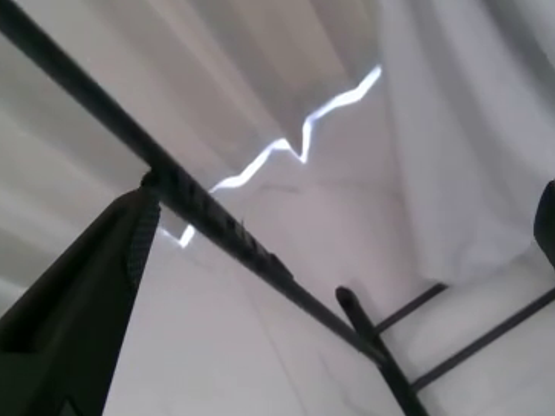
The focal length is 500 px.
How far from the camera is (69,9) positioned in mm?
996

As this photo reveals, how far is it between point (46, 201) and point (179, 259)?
1.221 ft

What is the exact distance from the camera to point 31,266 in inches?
53.89

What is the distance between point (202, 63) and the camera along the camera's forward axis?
1196mm

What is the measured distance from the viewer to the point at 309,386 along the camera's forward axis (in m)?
1.07

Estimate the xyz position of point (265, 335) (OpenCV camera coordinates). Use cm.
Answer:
(-2.9, 30.3, 118.6)

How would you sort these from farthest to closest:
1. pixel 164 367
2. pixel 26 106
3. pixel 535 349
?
pixel 164 367
pixel 26 106
pixel 535 349

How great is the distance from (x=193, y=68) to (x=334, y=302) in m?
0.64

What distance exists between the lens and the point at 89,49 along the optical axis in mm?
1066

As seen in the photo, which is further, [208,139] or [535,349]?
[208,139]

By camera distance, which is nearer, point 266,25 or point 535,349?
point 535,349

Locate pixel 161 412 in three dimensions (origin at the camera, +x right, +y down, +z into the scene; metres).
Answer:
(-0.278, 0.490, 1.207)

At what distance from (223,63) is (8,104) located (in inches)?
18.63

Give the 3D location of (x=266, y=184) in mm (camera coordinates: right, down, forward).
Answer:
(-30, -66, 1408)

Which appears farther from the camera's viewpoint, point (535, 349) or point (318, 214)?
point (318, 214)

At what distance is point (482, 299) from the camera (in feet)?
3.27

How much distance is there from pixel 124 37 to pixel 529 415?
1.08m

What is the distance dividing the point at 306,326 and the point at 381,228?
0.950 ft

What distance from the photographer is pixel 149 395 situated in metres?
1.25

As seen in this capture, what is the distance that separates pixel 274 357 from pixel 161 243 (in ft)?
1.74

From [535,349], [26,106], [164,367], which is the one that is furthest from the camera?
[164,367]

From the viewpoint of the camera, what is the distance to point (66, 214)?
1324mm

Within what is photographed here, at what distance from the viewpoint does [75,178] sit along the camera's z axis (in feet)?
4.05
